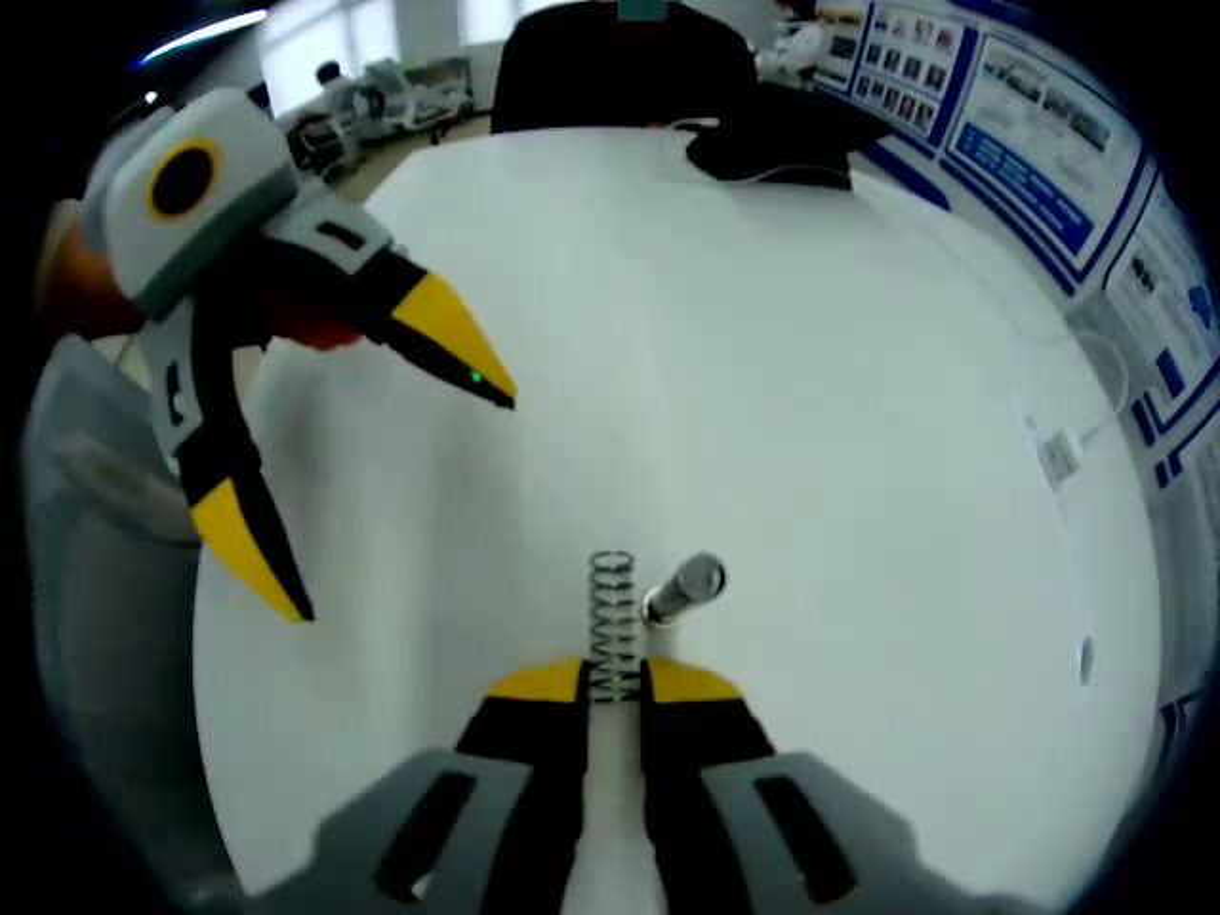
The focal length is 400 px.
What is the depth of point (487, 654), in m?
0.127
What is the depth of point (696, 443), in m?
0.169
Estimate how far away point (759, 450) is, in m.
0.169
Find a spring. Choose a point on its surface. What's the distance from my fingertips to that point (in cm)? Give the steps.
Where the fingertips would meet: at (628, 654), depth ≈ 12.5 cm
Spring: at (616, 649), depth ≈ 12.9 cm
Ahead = object depth - fingertip depth = 12.9 - 12.5 = 0.4 cm
Right of the fingertips ≈ -0.4 cm
Down from the fingertips ≈ -0.1 cm
Distance = sqrt(ahead^2 + right^2 + down^2) = sqrt(0.4^2 + (-0.4)^2 + (-0.1)^2) = 0.6 cm
